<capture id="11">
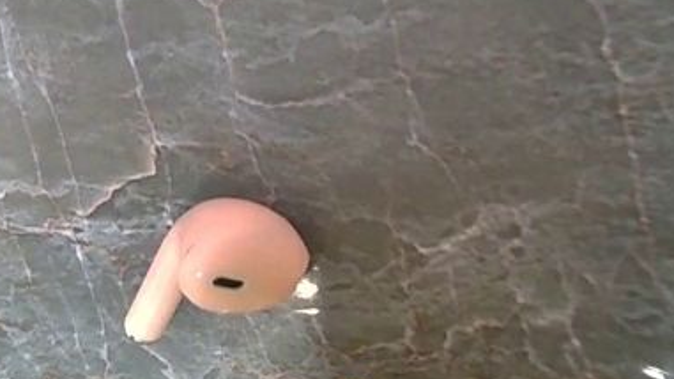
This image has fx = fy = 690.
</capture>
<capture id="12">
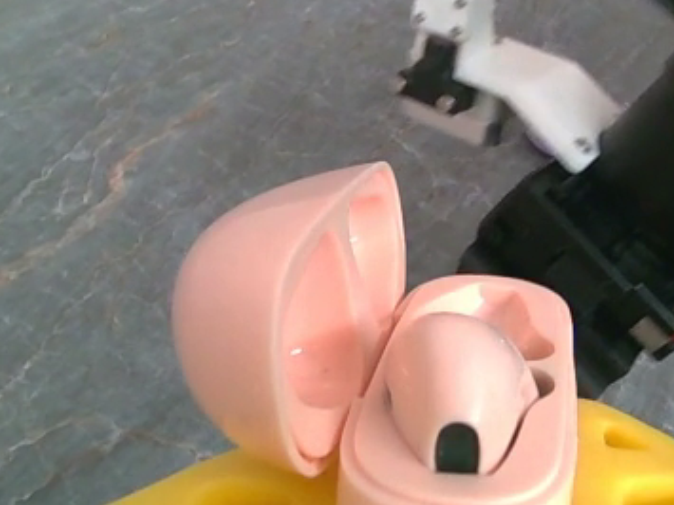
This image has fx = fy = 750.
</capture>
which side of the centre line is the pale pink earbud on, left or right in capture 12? right
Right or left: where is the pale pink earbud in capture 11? left
